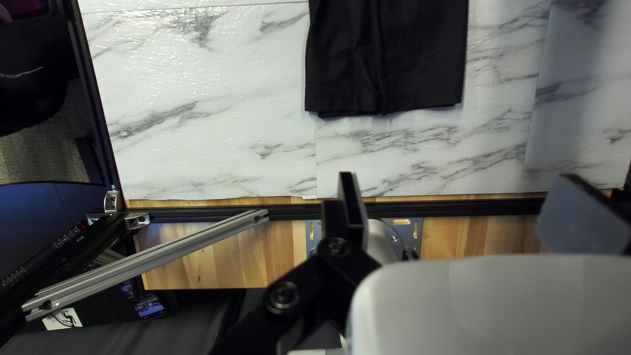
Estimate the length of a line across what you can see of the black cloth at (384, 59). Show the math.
Real span ≈ 21.0 cm
Edge pixels: (305, 59), (464, 59)
Span in the image = 464 - 305 = 159 px
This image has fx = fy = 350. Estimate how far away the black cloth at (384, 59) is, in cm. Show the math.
Distance from the camera = focal length × real span / span in the image = 350 × 21.0 / 159 = 46.2 cm
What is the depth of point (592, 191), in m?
0.127
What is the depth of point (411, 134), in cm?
50.3
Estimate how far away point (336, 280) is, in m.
0.100
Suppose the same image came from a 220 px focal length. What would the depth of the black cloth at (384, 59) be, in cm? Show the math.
Distance from the camera = focal length × real span / span in the image = 220 × 21.0 / 159 = 29.1 cm
